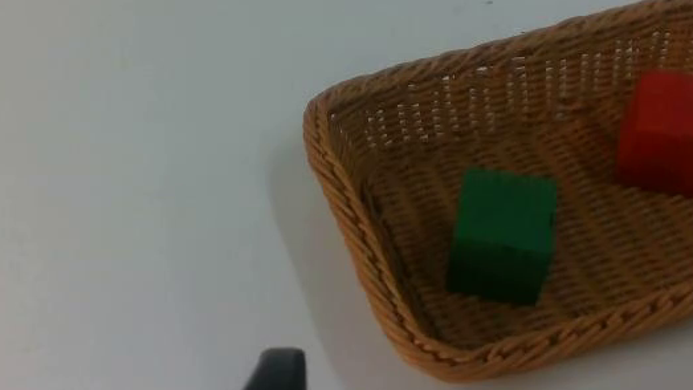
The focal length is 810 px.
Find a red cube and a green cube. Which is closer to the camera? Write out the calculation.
Red cube: at (675, 130), depth ≈ 44.3 cm
Green cube: at (501, 256), depth ≈ 40.3 cm
Depths: 40.3 < 44.3
Closer to the camera: green cube
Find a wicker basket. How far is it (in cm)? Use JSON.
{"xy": [528, 104], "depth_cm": 50.7}
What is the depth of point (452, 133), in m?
0.500
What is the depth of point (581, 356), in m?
0.424
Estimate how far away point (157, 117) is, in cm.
54.2
